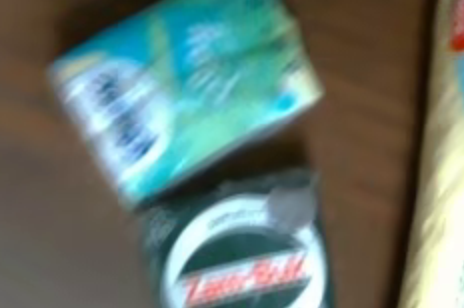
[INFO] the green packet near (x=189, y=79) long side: 8 cm
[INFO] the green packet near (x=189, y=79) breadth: 5 cm
